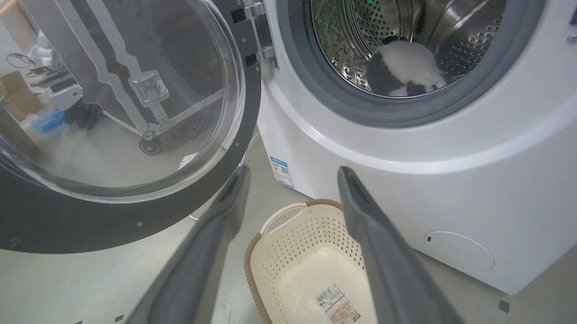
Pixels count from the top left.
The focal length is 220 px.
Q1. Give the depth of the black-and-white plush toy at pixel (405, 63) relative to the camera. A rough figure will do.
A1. roughly 48 cm

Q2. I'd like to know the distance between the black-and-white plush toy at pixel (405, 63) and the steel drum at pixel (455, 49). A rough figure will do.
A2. roughly 15 cm

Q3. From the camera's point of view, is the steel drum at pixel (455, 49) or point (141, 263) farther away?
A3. point (141, 263)

